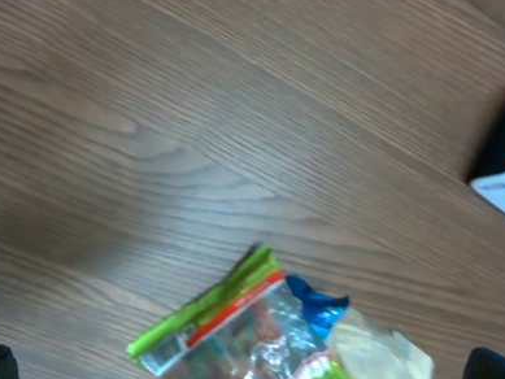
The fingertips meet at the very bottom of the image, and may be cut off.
**Question:** Along the approach direction, how far is the pale green packet near 236,352 past the fingertips? (in cm)
**Answer:** about 17.3 cm

**Question:** Is the pale green packet near 236,352 left or right of the gripper, and by how much? (in cm)
**Answer:** right by 0.2 cm

